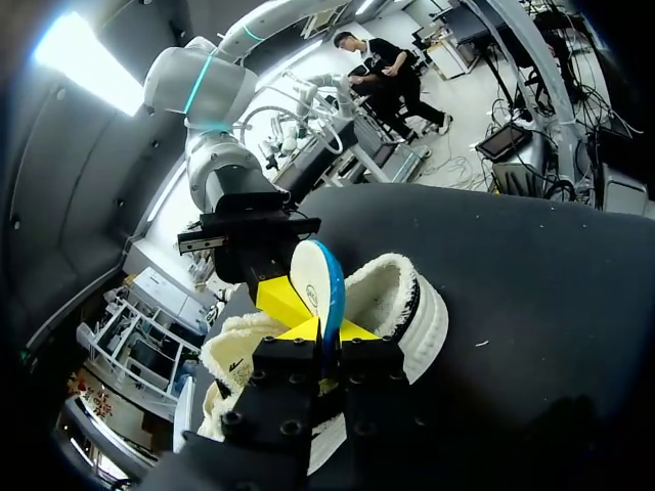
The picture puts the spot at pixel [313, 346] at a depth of 84 mm.
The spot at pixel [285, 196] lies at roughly 203 mm from the camera.
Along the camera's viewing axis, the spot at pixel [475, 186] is 1108 mm out.
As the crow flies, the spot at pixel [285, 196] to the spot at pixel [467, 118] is 2317 mm.
